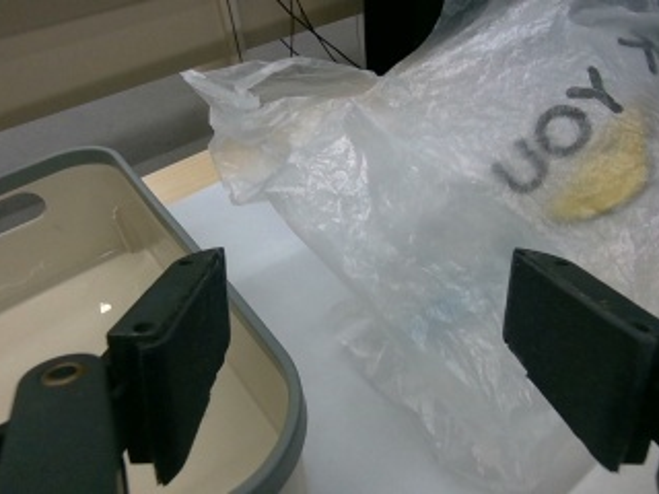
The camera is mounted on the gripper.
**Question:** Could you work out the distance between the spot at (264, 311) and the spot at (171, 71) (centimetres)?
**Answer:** Around 149.0 centimetres.

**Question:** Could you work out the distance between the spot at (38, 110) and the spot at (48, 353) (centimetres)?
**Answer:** Around 139.3 centimetres.

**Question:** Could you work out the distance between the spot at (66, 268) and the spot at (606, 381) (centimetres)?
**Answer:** Around 35.3 centimetres.

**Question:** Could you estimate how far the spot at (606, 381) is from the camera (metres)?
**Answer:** Maybe 0.073 metres.

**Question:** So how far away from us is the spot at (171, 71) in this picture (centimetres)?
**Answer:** 154.0 centimetres.

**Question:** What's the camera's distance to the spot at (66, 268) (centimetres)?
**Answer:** 33.1 centimetres from the camera.

